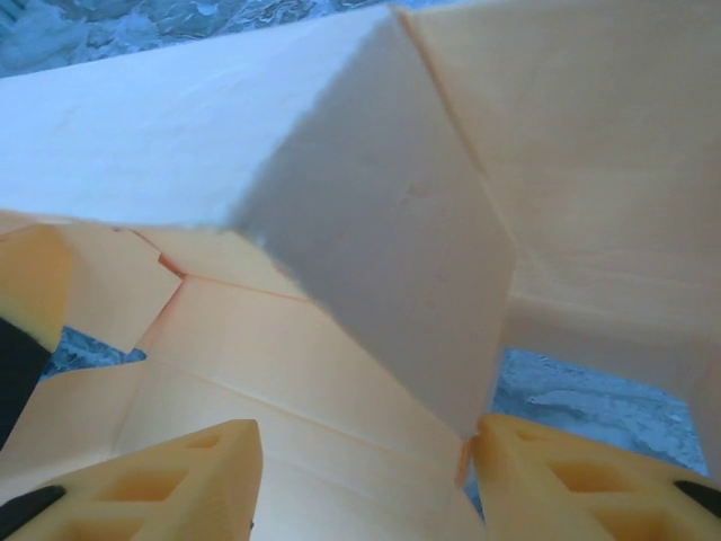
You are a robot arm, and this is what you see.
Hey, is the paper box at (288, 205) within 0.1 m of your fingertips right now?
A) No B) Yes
B) Yes
